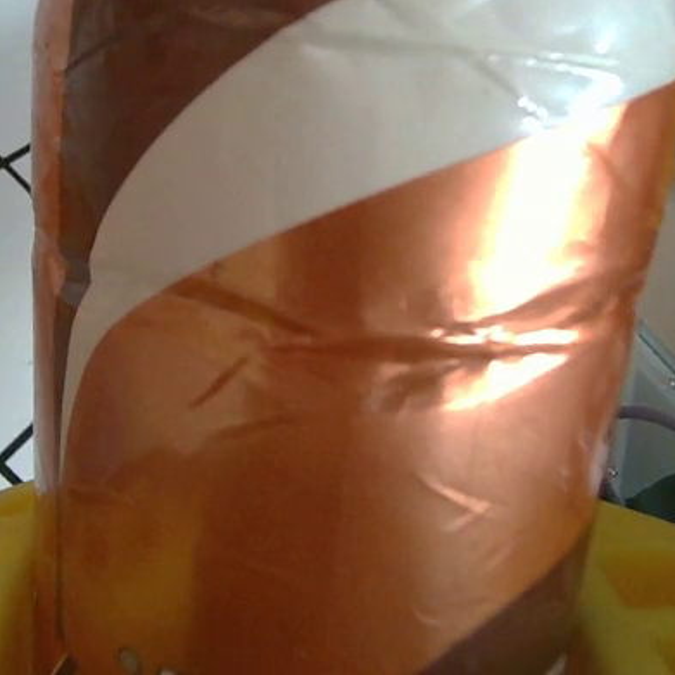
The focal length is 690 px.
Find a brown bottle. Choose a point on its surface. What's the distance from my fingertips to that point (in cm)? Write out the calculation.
Where the fingertips would meet: pixel (281, 513), depth: about 9.4 cm
Brown bottle: pixel (361, 92), depth: about 5.7 cm
Ahead = object depth - fingertip depth = 5.7 - 9.4 = -3.7 cm
Right of the fingertips: about 0.6 cm
Down from the fingertips: about -4.9 cm
Distance = sqrt(ahead^2 + right^2 + down^2) = sqrt((-3.7)^2 + 0.6^2 + (-4.9)^2) = 6.2 cm
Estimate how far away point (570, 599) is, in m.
0.06
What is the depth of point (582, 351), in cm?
6.2
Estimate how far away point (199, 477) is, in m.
0.06
